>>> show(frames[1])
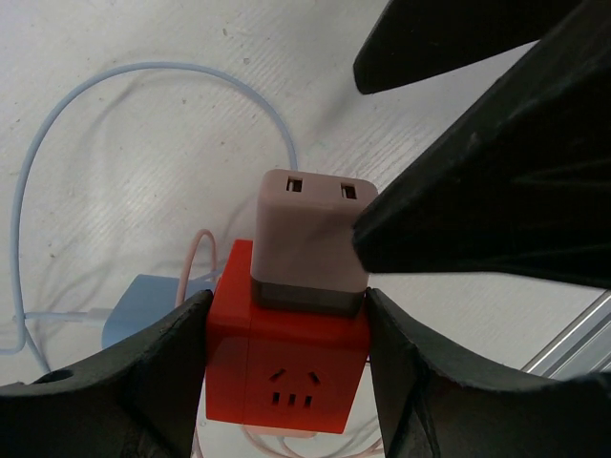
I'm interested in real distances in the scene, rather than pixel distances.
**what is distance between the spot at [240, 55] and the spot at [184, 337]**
17 cm

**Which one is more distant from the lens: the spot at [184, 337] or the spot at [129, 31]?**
the spot at [129, 31]

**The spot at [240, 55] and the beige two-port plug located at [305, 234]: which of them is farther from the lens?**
the spot at [240, 55]

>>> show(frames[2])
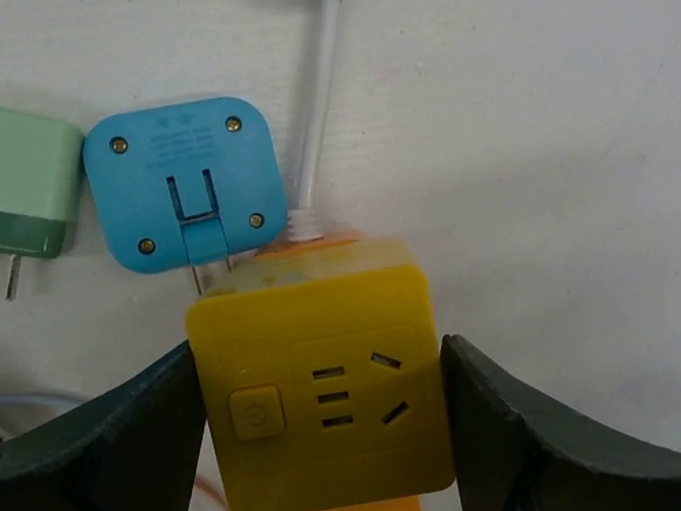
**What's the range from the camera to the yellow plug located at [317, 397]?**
13 cm

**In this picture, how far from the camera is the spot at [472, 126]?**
24 cm

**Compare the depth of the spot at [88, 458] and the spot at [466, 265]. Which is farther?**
the spot at [466, 265]

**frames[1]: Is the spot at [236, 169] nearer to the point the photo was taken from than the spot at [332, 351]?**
no

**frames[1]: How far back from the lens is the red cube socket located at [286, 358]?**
13 cm

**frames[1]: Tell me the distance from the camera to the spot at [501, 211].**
6 cm

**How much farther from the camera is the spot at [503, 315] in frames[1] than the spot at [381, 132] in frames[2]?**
4 cm

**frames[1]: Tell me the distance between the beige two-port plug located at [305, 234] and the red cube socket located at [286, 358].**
5 cm

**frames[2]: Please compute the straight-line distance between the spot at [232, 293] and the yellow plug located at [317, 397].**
3 cm

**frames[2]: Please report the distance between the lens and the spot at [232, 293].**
13 cm

